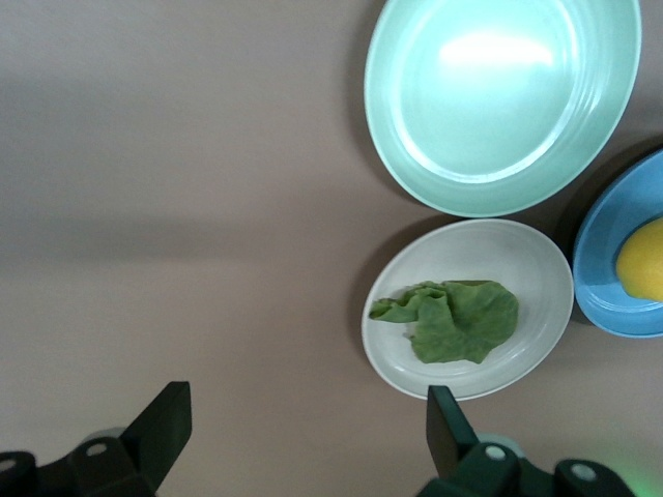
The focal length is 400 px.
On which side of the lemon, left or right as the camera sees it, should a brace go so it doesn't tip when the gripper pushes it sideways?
right
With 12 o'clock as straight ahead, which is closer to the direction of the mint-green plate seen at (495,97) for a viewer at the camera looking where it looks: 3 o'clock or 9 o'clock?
3 o'clock
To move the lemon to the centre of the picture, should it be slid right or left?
left
